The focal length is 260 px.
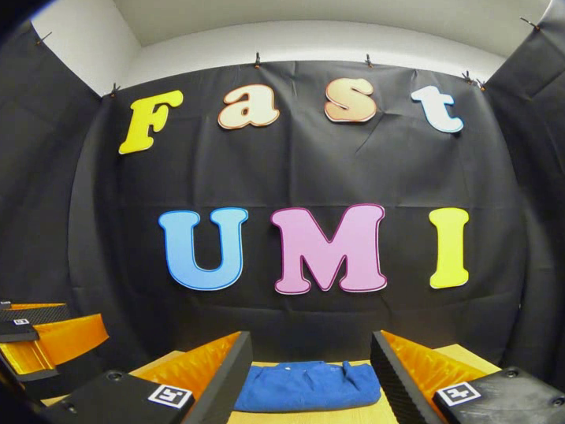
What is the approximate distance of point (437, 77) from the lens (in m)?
1.005

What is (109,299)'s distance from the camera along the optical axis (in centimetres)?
81.0

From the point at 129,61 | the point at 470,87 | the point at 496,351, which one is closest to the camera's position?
the point at 496,351

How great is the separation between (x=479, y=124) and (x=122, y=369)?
2.150 metres

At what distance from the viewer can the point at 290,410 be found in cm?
43.0

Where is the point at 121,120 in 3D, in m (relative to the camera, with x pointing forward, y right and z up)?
(0.859, -0.700, 0.445)

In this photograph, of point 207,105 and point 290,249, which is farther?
point 207,105

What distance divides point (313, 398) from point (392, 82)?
1415 millimetres

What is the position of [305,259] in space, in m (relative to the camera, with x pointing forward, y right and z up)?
(0.791, 0.072, -0.172)

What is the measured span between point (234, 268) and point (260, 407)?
499 mm

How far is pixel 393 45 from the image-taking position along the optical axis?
1.425 meters

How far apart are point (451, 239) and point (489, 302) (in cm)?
36.9

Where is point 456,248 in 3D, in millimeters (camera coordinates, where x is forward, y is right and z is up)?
(749, 625, -146)

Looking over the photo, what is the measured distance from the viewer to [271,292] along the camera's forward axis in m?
0.791

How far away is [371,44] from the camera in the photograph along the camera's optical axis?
4.705 ft

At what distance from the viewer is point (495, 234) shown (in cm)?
74.9

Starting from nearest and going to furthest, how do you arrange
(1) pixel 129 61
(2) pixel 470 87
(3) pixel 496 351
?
(3) pixel 496 351 → (2) pixel 470 87 → (1) pixel 129 61

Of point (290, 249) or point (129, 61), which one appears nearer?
point (290, 249)

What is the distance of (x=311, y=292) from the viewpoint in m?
0.777

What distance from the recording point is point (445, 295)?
0.723 metres

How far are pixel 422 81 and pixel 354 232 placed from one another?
3.240 feet

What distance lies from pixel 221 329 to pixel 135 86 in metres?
1.230
